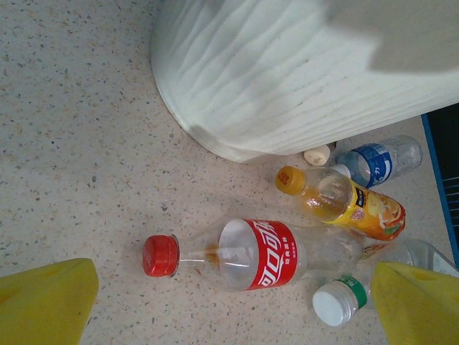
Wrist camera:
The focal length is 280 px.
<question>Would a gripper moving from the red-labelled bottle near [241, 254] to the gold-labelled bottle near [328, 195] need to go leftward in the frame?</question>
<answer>no</answer>
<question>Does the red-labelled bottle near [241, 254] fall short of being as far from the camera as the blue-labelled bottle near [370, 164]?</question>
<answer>yes</answer>
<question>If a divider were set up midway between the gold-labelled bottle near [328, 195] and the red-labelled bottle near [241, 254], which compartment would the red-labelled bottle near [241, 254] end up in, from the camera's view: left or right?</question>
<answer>left</answer>
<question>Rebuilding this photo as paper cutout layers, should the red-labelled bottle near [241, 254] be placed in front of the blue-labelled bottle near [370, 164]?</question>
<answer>yes</answer>
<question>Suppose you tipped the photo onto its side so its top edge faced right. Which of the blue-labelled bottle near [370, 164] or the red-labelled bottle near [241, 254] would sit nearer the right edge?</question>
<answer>the blue-labelled bottle</answer>
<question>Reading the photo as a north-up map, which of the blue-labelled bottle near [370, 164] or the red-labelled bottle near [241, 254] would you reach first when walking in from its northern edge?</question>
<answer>the blue-labelled bottle</answer>
